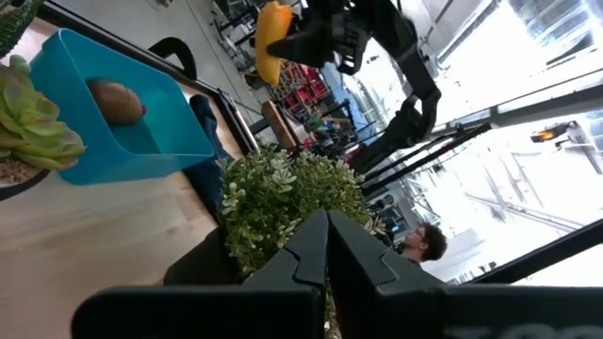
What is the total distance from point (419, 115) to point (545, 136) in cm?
363.6

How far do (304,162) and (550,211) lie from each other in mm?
4211

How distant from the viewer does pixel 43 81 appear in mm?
243

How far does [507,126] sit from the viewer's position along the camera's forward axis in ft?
9.310

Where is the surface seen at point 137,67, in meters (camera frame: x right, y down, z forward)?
(-0.198, -0.125, 0.360)

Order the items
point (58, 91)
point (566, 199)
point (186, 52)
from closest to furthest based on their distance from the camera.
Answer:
point (58, 91) → point (186, 52) → point (566, 199)

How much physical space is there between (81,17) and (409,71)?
46.7 cm

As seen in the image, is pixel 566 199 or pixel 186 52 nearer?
pixel 186 52

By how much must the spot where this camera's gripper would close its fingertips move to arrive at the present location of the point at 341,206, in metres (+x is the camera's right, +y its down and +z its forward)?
(0.022, 0.010, 0.152)

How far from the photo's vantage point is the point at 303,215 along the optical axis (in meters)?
0.249

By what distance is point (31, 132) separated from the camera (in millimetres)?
164

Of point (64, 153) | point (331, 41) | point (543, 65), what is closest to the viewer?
point (64, 153)

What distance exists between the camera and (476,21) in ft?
10.428

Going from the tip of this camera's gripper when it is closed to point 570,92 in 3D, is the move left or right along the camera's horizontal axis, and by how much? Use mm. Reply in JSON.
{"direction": "right", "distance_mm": 1876}

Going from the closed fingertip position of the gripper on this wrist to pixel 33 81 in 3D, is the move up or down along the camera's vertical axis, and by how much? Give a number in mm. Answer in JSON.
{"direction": "up", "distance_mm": 93}

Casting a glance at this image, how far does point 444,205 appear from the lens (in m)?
4.037

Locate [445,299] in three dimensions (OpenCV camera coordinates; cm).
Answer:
(1.7, 1.6, 3.7)

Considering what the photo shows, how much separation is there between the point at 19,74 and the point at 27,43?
19.2cm

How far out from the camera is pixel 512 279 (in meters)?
0.685

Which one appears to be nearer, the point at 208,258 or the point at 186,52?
the point at 208,258

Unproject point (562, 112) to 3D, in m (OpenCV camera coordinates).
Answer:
(1.925, -0.446, 2.247)

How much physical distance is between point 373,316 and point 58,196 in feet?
0.937

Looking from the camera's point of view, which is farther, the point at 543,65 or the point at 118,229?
the point at 543,65

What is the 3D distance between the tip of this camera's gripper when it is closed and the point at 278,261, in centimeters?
4.5

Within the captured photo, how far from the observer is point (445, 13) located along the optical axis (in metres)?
3.638

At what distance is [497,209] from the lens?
383.3cm

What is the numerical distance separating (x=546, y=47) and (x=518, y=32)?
32.4cm
